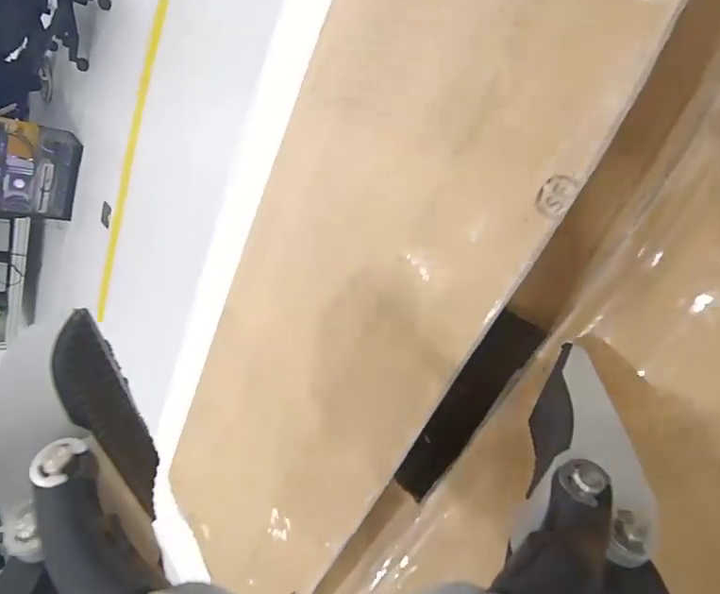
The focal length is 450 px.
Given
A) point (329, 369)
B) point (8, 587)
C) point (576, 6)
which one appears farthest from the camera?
point (329, 369)

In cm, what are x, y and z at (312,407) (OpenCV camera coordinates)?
(-1.8, 4.3, 17.5)

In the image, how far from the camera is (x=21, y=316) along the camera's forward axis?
10.362 ft

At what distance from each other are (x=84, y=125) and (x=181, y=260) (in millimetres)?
1335

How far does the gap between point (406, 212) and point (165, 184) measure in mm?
1923

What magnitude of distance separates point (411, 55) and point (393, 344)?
9.2cm

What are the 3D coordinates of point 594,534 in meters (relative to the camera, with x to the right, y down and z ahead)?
(0.039, 0.039, 0.072)

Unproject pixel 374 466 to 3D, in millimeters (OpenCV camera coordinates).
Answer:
(5, 59, 153)

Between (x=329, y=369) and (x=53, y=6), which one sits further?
(x=53, y=6)

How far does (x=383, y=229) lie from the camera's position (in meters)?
0.153

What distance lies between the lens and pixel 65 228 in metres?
2.615

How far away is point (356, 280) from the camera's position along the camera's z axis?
0.160m

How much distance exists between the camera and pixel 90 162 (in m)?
2.359

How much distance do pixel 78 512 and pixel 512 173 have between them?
0.124 metres

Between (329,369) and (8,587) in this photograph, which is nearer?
(8,587)

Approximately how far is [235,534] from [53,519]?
16.6 centimetres

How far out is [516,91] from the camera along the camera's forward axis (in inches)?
4.85

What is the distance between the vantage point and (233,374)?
0.700ft

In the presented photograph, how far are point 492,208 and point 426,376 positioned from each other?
0.052m

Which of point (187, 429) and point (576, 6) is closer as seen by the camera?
point (576, 6)

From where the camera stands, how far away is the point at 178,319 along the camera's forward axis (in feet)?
5.801

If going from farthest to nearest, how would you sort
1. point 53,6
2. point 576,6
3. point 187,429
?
point 53,6 → point 187,429 → point 576,6

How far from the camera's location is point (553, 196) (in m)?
0.115
